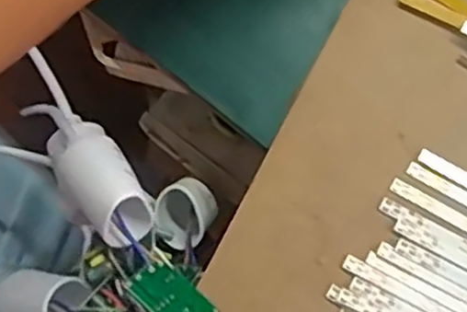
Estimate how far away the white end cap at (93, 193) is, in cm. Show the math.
Opposite edges: (57, 130), (129, 243)
Actual span ~ 5.7 cm
Span in the image = sqrt((129 - 57)**2 + (243 - 130)**2) = 134 px
Focal length ~ 680 px
Depth = focal length * actual span / span in the image = 680 * 5.7 / 134 = 28.9 cm
